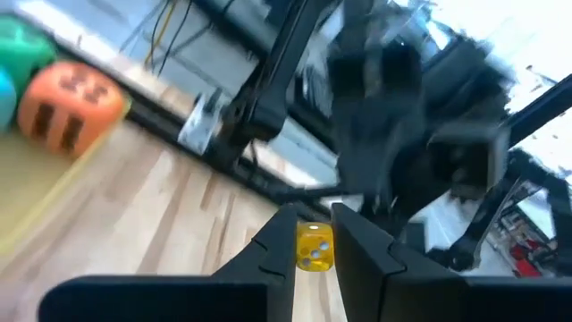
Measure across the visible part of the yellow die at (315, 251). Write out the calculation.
Actual span ≈ 1.7 cm
Edge pixels: (315, 223), (315, 271)
Apparent span = 271 − 223 = 48 px
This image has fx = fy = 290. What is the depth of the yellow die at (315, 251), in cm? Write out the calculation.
Depth = focal length × actual span / apparent span = 290 × 1.7 / 48 = 10.3 cm
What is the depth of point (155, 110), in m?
0.51
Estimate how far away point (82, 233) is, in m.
0.31
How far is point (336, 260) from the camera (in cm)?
9.1
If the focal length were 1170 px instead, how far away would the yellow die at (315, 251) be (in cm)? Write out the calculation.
Depth = focal length × actual span / apparent span = 1170 × 1.7 / 48 = 41.4 cm
